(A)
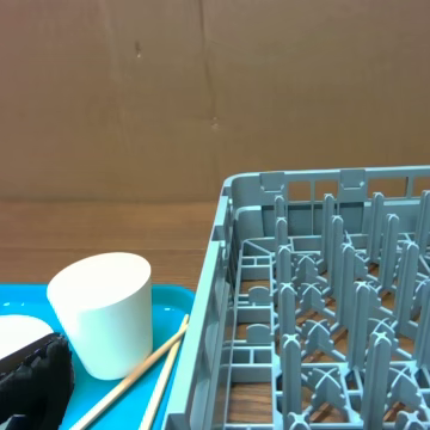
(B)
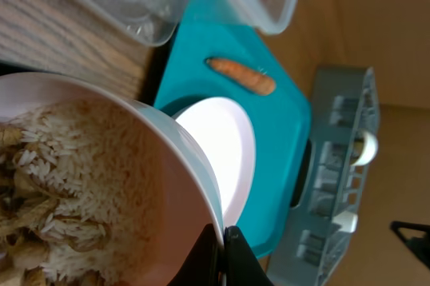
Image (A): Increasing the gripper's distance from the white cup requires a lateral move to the right.
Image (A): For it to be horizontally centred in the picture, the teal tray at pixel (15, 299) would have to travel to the right.
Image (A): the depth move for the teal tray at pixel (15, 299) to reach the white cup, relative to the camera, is closer
